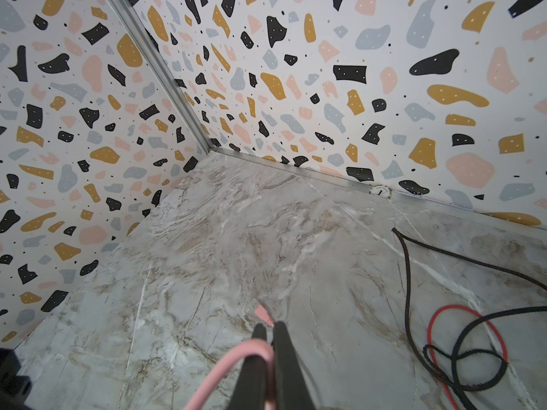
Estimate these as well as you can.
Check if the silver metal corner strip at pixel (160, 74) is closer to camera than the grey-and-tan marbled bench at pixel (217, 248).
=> Nope
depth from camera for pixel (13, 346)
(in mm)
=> 558 mm.
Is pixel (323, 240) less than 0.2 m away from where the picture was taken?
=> Nope
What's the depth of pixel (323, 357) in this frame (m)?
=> Approximately 0.312 m.
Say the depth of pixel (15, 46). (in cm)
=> Depth: 44.5 cm.
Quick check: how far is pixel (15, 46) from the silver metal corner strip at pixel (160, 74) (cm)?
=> Estimated: 27.1 cm.
